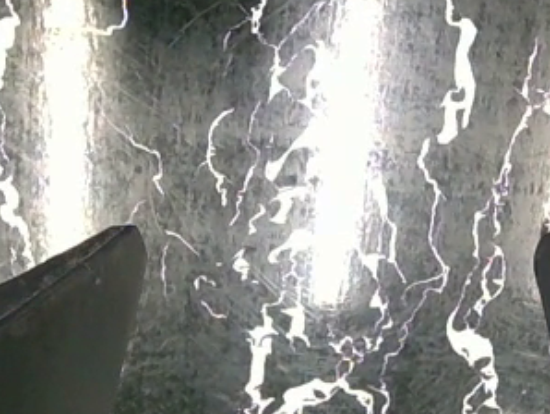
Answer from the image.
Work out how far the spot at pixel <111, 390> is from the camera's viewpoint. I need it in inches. 5 in
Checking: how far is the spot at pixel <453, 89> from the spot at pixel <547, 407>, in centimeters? 18 cm
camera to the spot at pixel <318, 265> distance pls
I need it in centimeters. 31 cm
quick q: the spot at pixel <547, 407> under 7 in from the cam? No
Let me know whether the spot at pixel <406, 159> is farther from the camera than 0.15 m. Yes
